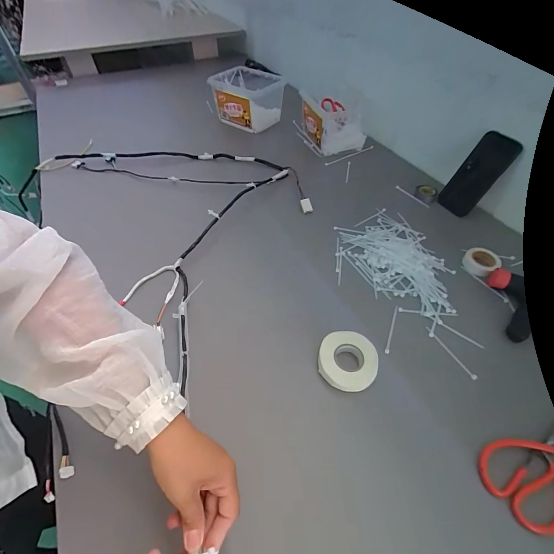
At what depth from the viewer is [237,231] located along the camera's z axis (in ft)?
2.097

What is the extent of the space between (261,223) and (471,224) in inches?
17.60

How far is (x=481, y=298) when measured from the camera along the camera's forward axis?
522mm

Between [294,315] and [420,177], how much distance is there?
1.488 feet

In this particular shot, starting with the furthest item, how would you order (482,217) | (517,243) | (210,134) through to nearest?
(210,134), (482,217), (517,243)

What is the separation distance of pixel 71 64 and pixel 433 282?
4.457 feet

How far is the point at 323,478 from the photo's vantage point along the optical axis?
0.499 m

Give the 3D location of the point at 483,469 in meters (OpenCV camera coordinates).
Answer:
(0.246, 0.229, 0.359)

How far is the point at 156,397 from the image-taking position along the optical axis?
0.283 meters

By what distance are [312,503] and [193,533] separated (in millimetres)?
277

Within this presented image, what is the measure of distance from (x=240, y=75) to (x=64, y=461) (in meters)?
1.010

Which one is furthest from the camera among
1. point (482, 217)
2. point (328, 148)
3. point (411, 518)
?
point (328, 148)

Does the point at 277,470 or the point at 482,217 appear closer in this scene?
the point at 277,470

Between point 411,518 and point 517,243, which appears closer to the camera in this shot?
point 411,518

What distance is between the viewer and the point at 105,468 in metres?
0.369

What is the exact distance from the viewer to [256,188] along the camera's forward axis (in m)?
0.697

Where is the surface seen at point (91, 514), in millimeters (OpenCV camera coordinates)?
(-211, 270, 342)

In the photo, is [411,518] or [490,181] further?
[490,181]

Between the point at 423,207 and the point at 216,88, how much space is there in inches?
25.64

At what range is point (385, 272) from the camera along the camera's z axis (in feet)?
1.833

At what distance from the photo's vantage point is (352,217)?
0.658m

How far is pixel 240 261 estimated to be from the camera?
0.609 metres

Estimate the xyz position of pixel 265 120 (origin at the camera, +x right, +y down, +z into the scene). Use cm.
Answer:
(-3.7, -49.2, 95.0)
